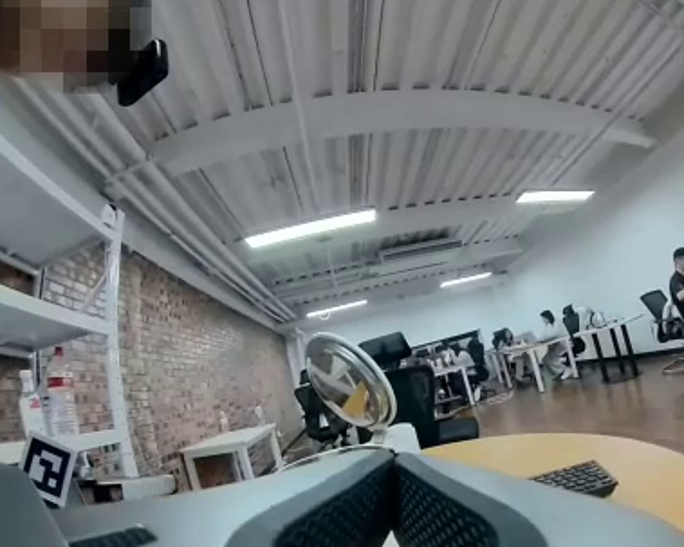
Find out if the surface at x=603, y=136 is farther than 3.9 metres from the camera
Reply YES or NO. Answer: NO.
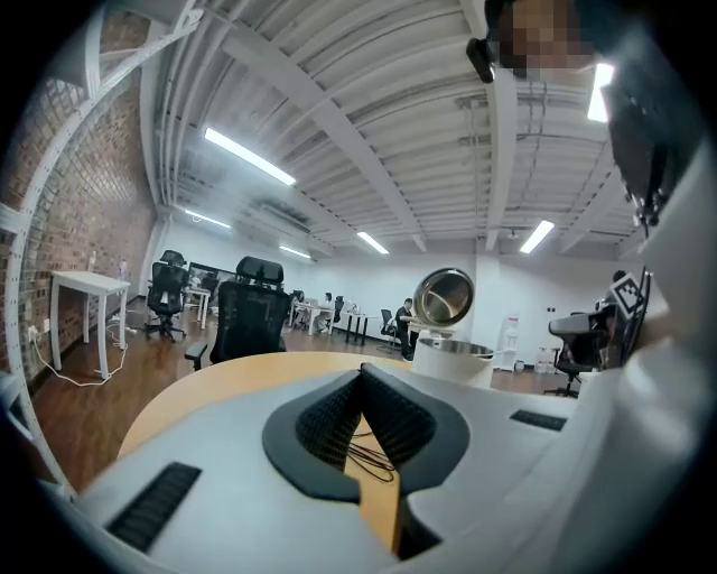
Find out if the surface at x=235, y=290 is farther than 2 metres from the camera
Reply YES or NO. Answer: NO.
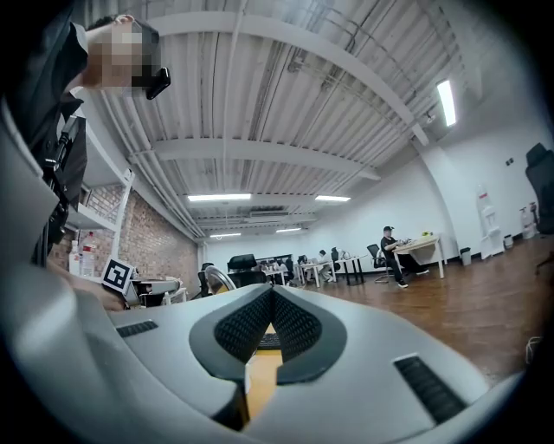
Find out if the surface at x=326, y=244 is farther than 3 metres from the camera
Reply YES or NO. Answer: YES.
